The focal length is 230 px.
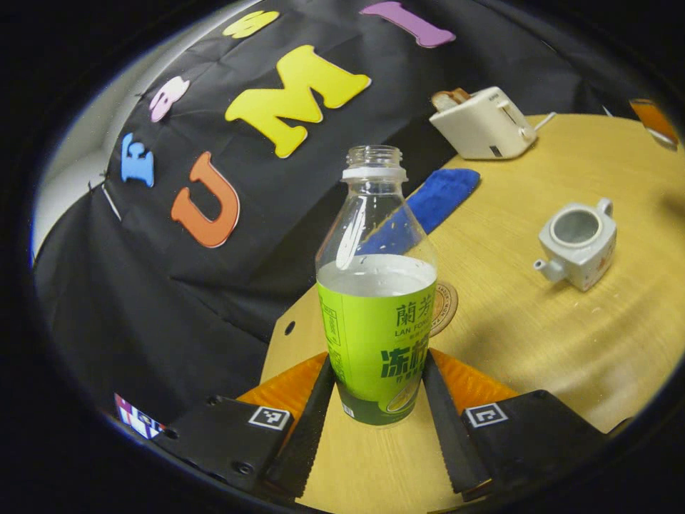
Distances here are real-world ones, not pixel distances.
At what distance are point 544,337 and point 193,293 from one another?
3.244ft

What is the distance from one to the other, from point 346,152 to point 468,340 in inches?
20.59

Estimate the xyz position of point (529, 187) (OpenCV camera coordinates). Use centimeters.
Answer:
(28.7, -13.0, 25.4)

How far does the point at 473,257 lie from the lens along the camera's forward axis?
0.26m

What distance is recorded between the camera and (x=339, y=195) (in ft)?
1.89

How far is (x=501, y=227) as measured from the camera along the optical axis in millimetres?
252

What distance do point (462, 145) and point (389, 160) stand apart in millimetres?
441

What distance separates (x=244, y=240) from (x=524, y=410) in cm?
73.7

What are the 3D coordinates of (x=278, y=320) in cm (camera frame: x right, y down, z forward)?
(-21.6, 23.3, 71.0)

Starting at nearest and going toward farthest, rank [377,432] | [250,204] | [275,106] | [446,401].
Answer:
[446,401]
[377,432]
[275,106]
[250,204]

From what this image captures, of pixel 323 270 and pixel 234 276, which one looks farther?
pixel 234 276

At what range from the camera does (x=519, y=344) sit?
13.6 cm

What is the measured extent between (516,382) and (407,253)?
0.15m

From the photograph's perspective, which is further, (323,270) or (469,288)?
(469,288)

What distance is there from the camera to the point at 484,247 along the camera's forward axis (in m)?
0.25

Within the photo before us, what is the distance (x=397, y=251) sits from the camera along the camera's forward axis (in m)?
0.09

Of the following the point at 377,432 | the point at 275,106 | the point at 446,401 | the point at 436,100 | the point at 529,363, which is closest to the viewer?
the point at 446,401

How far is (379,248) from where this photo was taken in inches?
3.69

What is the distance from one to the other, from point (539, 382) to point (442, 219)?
334mm

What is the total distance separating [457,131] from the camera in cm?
35.6

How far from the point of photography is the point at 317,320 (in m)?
0.48

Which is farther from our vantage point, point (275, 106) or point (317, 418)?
point (275, 106)

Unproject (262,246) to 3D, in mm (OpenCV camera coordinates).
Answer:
(-247, -36, 669)
